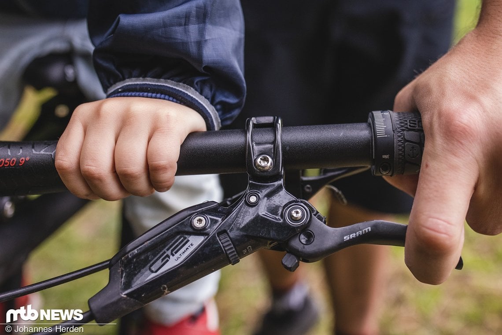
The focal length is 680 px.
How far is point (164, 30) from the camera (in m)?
0.36
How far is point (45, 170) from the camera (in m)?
0.36
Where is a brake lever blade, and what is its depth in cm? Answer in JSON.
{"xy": [345, 237], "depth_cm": 34.0}
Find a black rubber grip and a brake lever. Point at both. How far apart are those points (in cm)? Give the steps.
Black rubber grip: pixel (396, 142), depth ≈ 35.4 cm
Brake lever: pixel (229, 235), depth ≈ 34.3 cm
Offset in the image plane ≈ 9.8 cm
Depth offset = 35.4 - 34.3 = 1.1 cm
Straight-line distance = √(offset in the image plane² + depth offset²) = √(9.8² + 1.1²) = 9.9 cm
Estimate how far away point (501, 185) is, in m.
0.33
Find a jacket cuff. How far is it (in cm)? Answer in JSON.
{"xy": [167, 94], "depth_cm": 37.4}
